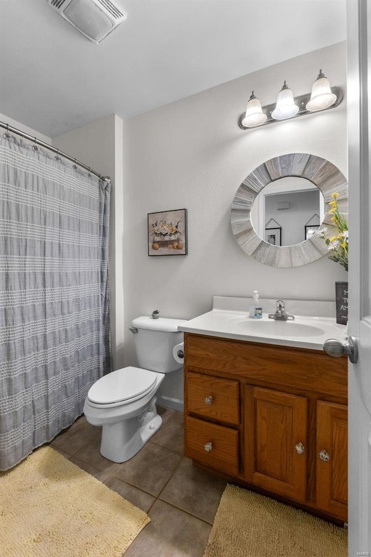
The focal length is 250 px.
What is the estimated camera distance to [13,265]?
1408mm

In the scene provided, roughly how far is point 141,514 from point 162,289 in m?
1.32

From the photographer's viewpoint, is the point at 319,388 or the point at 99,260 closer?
the point at 319,388

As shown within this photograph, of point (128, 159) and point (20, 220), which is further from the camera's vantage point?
point (128, 159)

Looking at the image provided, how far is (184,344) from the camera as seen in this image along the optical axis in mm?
1323

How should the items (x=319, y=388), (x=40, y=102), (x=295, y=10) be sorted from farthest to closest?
1. (x=40, y=102)
2. (x=295, y=10)
3. (x=319, y=388)

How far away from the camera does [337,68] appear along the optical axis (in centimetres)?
141

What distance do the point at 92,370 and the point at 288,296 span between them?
61.6 inches

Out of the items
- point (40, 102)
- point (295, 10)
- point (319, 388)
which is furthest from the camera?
point (40, 102)

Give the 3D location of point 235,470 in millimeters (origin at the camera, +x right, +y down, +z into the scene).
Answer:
(242, 939, 1211)

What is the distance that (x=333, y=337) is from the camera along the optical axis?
113 cm

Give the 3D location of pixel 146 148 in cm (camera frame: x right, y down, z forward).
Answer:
(-32, -106, 203)

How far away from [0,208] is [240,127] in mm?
1551

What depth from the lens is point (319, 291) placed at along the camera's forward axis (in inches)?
58.7

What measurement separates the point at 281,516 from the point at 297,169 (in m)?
1.80

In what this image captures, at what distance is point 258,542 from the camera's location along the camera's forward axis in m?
1.04

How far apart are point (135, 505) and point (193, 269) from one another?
1372 mm

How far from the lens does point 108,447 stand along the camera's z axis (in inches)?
58.2

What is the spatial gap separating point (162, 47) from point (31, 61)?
32.7 inches

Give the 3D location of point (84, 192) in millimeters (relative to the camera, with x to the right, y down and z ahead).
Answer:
(-764, -650, 1870)

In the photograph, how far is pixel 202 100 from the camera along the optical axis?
1.80m

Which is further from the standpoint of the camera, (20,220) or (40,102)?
(40,102)

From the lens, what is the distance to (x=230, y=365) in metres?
1.20
